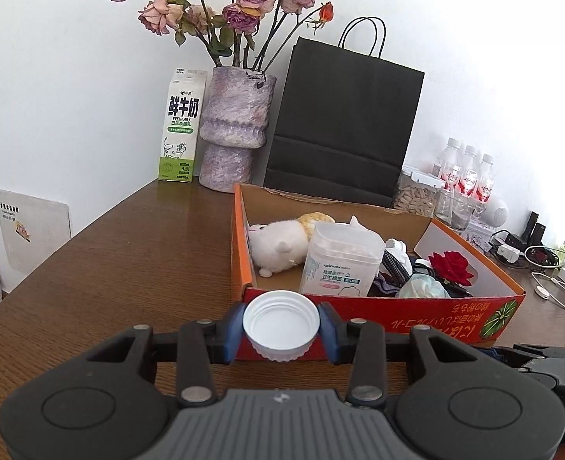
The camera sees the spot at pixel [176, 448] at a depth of 3.9 cm.
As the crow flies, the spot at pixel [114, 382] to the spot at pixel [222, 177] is 52.1 cm.
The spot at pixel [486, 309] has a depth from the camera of 23.4 cm.
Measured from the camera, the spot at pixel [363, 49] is 54.0 cm away.
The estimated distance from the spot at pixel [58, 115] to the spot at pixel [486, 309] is 99.0 cm.
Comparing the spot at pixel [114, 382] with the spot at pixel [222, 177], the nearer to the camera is the spot at pixel [114, 382].
